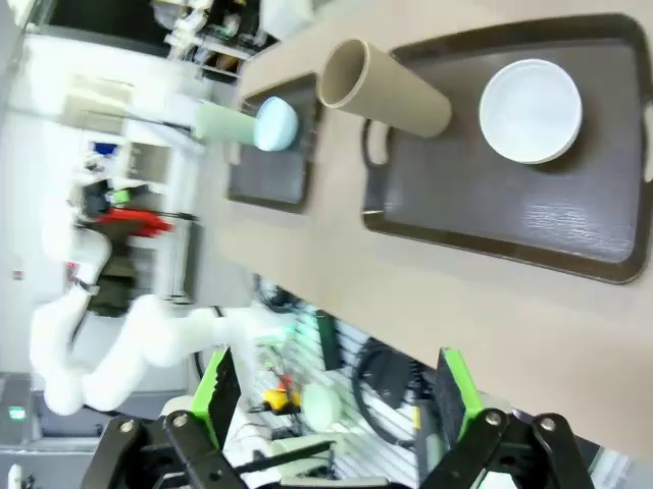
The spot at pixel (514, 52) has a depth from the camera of 15 in.
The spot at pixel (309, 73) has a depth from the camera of 27 in.
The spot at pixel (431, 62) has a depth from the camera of 19 in.
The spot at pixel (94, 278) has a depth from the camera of 33 in.
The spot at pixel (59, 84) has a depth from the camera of 120 in.
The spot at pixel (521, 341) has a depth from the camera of 14 in.
